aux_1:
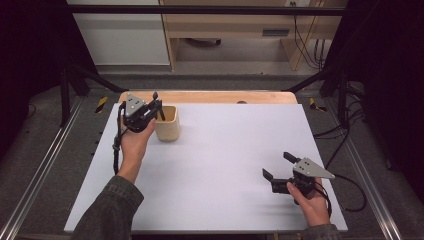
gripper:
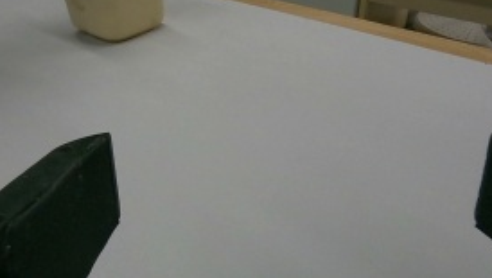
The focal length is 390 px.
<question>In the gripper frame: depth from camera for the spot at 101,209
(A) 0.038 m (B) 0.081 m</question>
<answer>B</answer>
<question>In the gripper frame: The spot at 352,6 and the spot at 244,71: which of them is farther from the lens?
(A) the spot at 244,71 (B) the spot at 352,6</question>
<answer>B</answer>
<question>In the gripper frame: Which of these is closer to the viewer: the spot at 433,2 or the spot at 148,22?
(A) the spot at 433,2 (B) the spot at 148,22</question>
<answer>B</answer>
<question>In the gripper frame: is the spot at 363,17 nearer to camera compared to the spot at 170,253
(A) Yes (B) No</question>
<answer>B</answer>
